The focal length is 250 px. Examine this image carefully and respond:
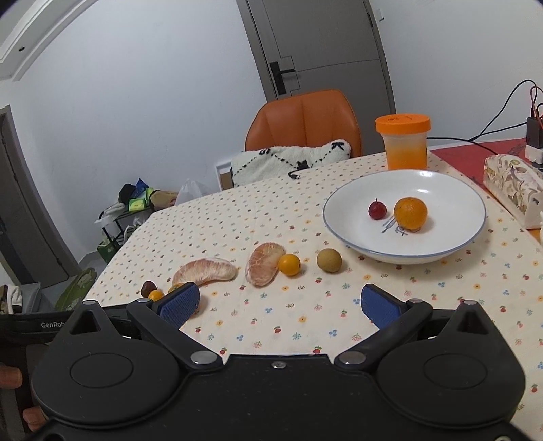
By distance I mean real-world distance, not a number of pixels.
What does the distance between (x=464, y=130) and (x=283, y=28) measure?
123.2cm

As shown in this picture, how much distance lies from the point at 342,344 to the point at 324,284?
0.248 feet

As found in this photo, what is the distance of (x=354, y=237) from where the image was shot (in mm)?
290

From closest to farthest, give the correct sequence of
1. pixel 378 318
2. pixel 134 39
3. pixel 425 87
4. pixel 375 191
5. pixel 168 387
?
pixel 168 387
pixel 378 318
pixel 375 191
pixel 425 87
pixel 134 39

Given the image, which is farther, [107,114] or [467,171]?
[107,114]

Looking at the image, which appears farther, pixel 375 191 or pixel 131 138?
pixel 131 138

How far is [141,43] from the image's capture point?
1270 millimetres

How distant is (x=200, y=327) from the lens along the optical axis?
244 millimetres

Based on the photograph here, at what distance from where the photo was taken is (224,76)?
1453 mm

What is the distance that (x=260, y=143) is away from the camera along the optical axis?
96.5 cm

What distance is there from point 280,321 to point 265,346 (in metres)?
0.03

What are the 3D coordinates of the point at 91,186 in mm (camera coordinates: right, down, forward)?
(-1676, -342, 1805)

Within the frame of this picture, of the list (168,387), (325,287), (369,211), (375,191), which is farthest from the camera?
(375,191)

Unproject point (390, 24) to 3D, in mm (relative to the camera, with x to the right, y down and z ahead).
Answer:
(667, -1201, 1057)

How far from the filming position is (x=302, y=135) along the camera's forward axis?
0.96 meters

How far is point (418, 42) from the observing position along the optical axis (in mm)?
901

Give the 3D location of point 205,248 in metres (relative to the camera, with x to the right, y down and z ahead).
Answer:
(-0.114, 0.038, 0.382)

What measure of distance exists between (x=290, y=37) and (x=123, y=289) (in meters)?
1.66

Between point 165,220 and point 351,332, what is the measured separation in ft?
1.57

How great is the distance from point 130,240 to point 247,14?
1573mm

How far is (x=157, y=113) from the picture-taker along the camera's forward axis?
5.091 ft

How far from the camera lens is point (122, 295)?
0.33 metres
